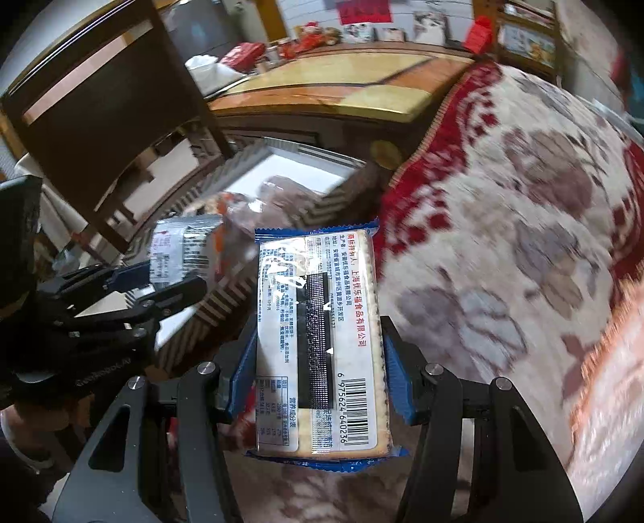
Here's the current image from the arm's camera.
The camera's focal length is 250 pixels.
d(the spot at <230, 328>, the spot at <370, 99>) (cm): 52.1
point-to-point distance the spot at <166, 349>–the spot at <356, 186> (cm): 27.3
distance the spot at <244, 443> to the spot at <378, 274> (cm): 21.0
